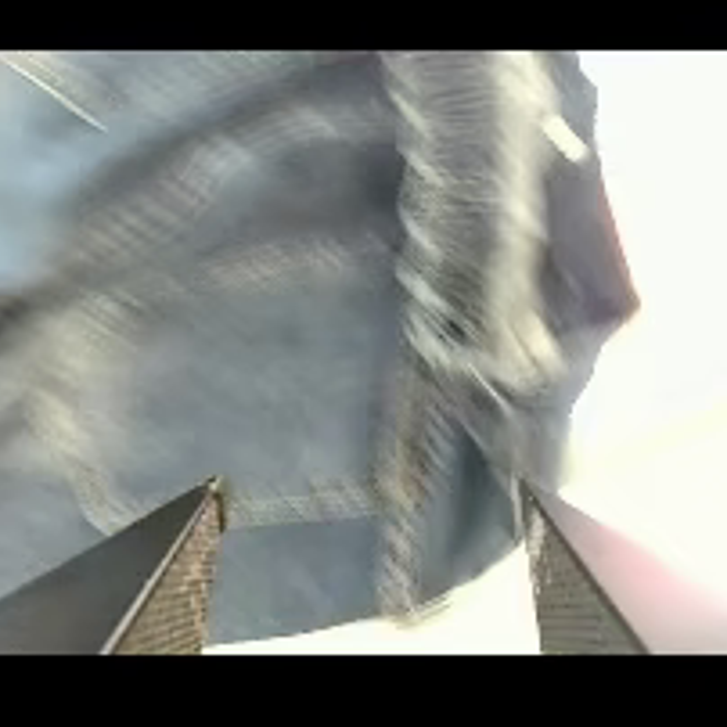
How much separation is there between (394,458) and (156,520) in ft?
0.633

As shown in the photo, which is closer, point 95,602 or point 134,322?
point 95,602

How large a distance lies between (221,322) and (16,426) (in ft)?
0.338

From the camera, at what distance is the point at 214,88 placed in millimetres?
356

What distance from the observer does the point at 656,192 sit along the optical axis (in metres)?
0.399

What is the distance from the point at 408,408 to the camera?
33.2 centimetres

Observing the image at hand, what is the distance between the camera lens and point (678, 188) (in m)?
0.401

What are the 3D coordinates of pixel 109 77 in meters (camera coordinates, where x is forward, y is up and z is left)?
(0.360, 0.125, 0.111)

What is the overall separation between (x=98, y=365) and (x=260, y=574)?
11.1 centimetres

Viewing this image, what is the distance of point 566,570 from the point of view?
152 mm

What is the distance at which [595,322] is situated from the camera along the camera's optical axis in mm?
335

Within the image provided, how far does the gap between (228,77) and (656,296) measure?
0.222m

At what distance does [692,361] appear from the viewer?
1.326 ft

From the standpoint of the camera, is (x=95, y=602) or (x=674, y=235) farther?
(x=674, y=235)

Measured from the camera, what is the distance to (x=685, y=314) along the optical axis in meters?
0.404

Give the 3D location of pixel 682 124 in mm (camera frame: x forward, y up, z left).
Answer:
(400, 111, -148)

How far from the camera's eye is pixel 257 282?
0.336 m

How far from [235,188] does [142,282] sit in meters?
0.055

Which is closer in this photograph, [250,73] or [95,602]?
[95,602]

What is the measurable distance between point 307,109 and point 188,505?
23.9 cm

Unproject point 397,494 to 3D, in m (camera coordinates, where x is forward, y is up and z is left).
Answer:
(0.329, -0.052, -0.014)
